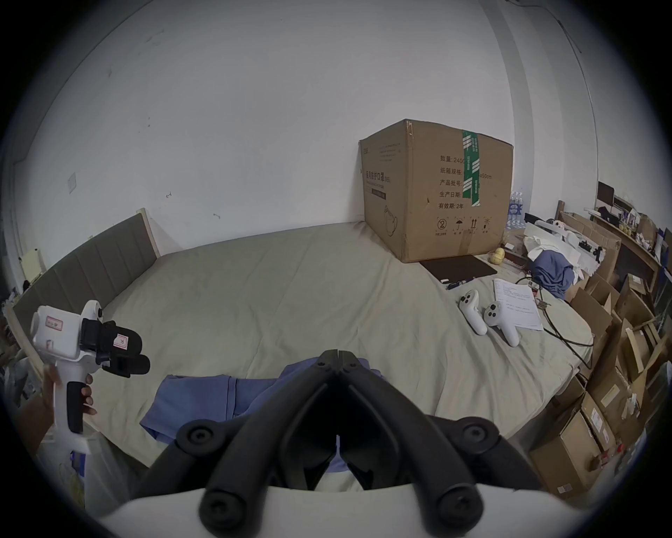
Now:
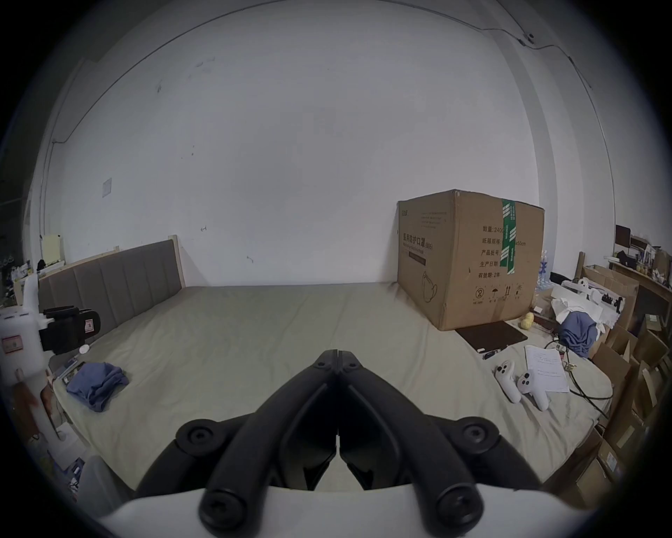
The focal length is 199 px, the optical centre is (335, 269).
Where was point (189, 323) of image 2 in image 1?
[164, 286]
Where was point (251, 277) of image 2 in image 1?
[220, 233]
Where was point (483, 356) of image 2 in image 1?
[446, 287]
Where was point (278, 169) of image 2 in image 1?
[234, 122]
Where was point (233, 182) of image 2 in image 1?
[192, 143]
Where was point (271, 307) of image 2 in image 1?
[238, 257]
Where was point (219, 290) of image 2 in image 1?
[191, 251]
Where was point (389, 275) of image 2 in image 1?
[355, 215]
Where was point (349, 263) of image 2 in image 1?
[314, 205]
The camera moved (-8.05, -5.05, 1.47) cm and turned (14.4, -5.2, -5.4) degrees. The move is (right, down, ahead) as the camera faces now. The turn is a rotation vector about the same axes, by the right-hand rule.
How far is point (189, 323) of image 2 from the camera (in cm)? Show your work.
Match in image 1: (164, 286)
Lens distortion: too large to triangulate
Depth by eye ≈ 69.6 cm
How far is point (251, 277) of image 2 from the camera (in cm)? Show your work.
Match in image 1: (220, 233)
Lens distortion: too large to triangulate
Depth by eye ≈ 121.9 cm
